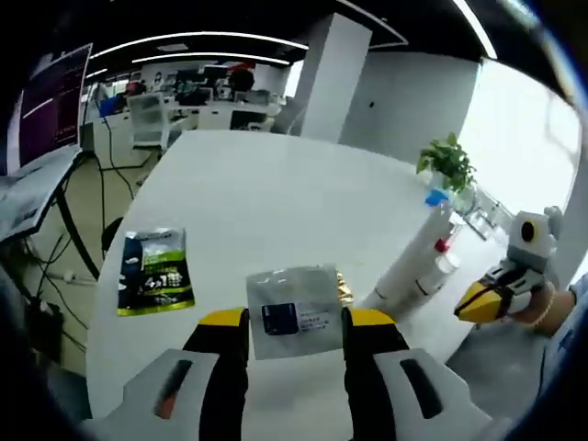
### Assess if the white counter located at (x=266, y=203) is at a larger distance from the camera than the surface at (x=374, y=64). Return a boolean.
False

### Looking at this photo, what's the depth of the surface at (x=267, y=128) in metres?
Around 2.39m

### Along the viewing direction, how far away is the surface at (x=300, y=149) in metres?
Around 0.88m

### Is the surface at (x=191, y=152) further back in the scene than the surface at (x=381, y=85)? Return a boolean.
False

